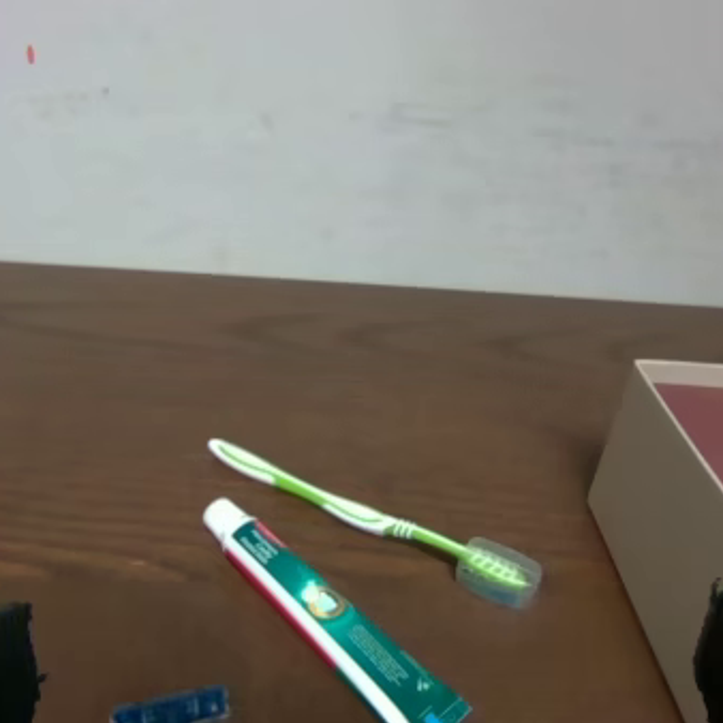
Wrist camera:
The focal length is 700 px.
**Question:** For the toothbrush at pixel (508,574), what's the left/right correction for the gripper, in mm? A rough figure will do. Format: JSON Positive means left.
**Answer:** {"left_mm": -72}

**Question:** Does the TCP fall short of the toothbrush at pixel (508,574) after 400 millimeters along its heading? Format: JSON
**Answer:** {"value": false}

